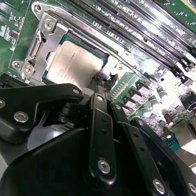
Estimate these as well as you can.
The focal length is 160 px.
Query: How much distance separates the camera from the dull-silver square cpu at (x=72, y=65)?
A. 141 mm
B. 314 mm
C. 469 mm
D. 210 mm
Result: A. 141 mm
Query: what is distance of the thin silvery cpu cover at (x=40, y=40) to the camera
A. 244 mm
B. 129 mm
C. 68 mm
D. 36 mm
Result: B. 129 mm
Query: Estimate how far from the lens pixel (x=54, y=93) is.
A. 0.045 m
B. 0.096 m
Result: B. 0.096 m
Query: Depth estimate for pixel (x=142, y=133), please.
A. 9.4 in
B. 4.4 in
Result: B. 4.4 in
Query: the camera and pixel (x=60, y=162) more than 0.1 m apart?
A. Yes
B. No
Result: B. No
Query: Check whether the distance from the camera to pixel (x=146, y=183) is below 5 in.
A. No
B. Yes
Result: B. Yes
